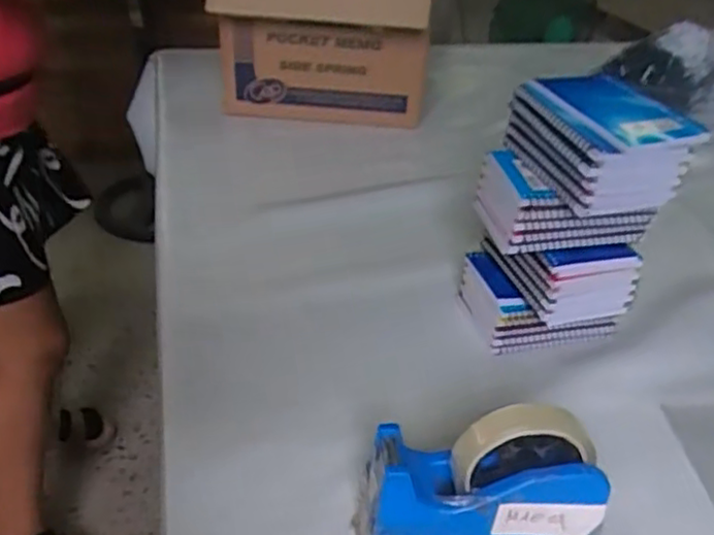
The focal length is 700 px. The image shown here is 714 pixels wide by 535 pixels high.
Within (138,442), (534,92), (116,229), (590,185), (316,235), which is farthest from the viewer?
(116,229)

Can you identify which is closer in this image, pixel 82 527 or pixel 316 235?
pixel 316 235

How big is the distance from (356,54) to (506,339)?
553 mm

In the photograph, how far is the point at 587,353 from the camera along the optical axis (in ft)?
2.149

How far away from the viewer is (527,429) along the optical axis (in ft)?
1.412

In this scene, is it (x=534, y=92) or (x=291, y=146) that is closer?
(x=534, y=92)

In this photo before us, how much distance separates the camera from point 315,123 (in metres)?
1.087

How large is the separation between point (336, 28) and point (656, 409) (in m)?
0.659

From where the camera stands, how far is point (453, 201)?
2.863ft

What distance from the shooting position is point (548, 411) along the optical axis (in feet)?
1.439

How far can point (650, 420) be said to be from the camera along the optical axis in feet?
1.928

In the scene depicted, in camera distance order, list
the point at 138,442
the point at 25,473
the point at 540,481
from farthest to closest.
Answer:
the point at 138,442 → the point at 25,473 → the point at 540,481

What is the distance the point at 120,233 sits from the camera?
2272mm

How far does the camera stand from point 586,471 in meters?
0.435

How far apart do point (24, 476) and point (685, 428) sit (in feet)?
3.905

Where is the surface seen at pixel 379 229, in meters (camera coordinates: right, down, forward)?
(0.028, -0.045, 0.851)

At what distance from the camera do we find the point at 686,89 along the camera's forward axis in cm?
111.2

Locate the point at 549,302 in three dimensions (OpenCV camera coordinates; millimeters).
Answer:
(166, 31, 597)

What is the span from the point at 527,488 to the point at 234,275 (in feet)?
1.324

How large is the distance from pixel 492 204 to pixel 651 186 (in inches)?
5.64

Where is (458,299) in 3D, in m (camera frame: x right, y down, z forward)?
(0.105, 0.034, 0.718)

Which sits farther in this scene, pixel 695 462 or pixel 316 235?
pixel 316 235

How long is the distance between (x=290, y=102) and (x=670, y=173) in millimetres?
637
